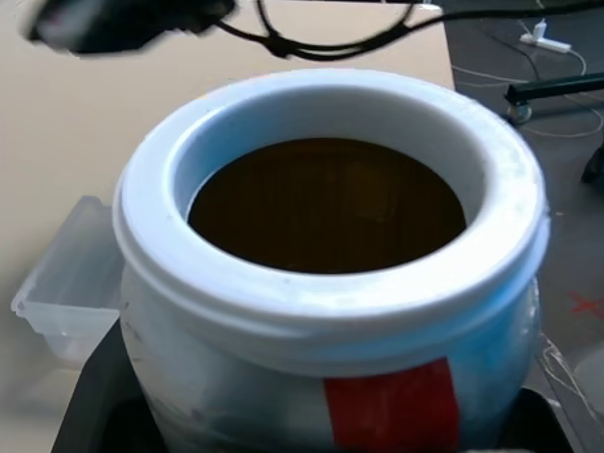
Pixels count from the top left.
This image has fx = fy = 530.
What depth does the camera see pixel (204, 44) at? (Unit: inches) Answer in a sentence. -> Pixel (204, 44) appears at a camera distance of 23.9 in.
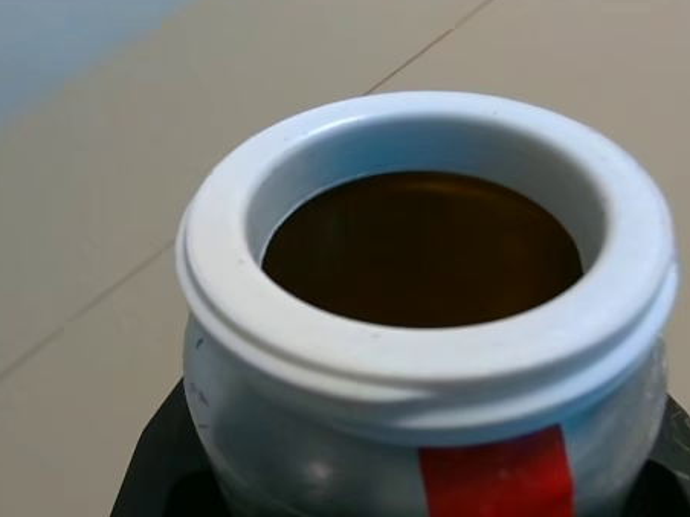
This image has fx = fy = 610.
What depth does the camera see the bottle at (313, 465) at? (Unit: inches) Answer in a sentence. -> The bottle at (313, 465) appears at a camera distance of 2.6 in.
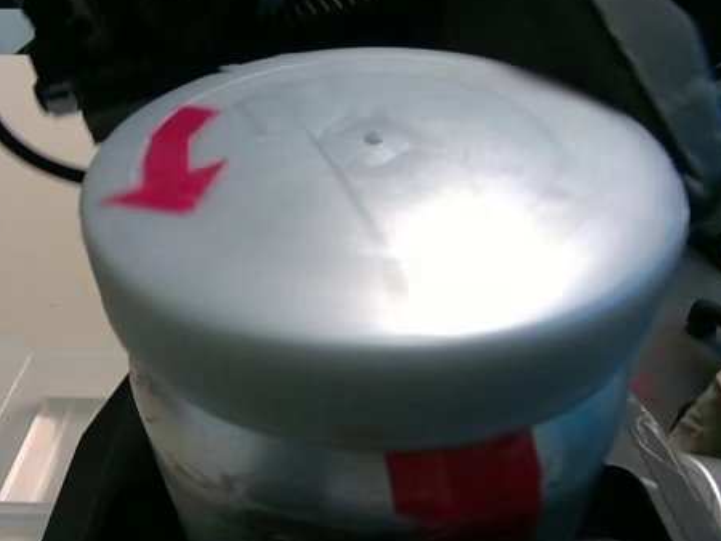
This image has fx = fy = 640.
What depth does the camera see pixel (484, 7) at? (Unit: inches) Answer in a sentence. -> Pixel (484, 7) appears at a camera distance of 4.1 in.
